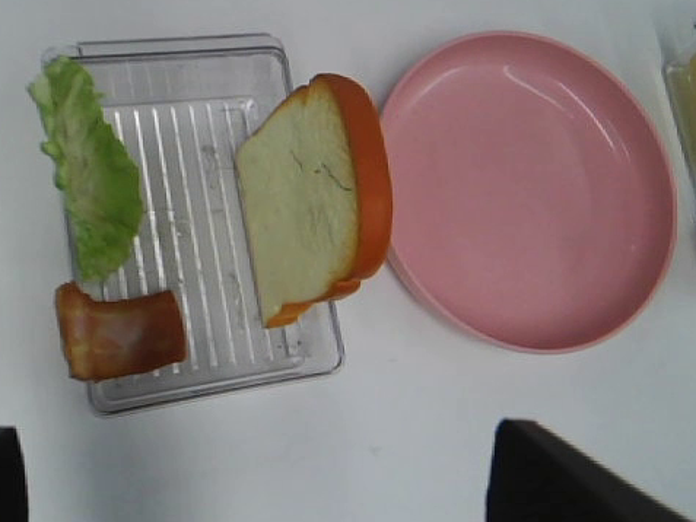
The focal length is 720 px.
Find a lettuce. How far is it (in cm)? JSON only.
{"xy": [94, 169], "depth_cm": 40.2}
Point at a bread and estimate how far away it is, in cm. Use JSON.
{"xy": [314, 184], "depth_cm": 33.9}
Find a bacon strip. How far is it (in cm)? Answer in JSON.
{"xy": [127, 337], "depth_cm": 39.6}
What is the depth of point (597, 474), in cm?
9.8
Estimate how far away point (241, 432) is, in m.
0.41
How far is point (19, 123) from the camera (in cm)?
41.2
